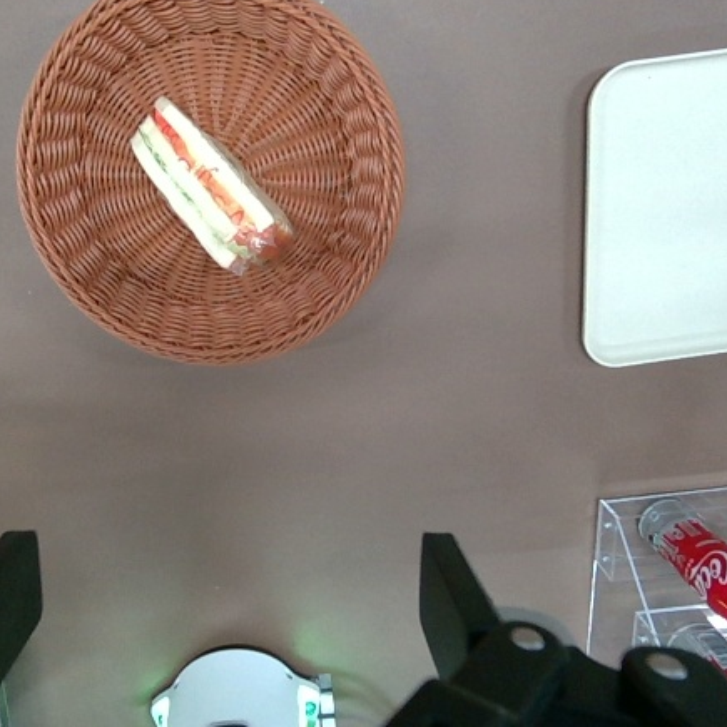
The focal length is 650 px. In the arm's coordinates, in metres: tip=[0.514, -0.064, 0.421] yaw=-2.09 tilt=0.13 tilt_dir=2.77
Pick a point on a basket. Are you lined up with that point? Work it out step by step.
Basket: pixel (248, 54)
Going straight down, the gripper lands at: (257, 253)
Gap right in the picture ≈ -0.003 m
Gap up in the picture ≈ 0.160 m
Picture right, in the arm's axes = (cos(yaw), sin(yaw)) = (cos(-2.09), sin(-2.09)) = (-0.496, -0.868)
Picture up, in the arm's axes = (-sin(yaw), cos(yaw)) = (0.868, -0.496)
Move = gap right × picture right + gap up × picture up = -0.003 × (-0.496, -0.868) + 0.160 × (0.868, -0.496) = (0.140, -0.077) m
Goal = tip + move = (0.514, -0.064) + (0.140, -0.077) = (0.654, -0.141) m
Length of the move = √(0.140² + (-0.077)²) = 0.160 m
Lined up (within 0.02 m)? 0.160 ≥ 0.02, so no
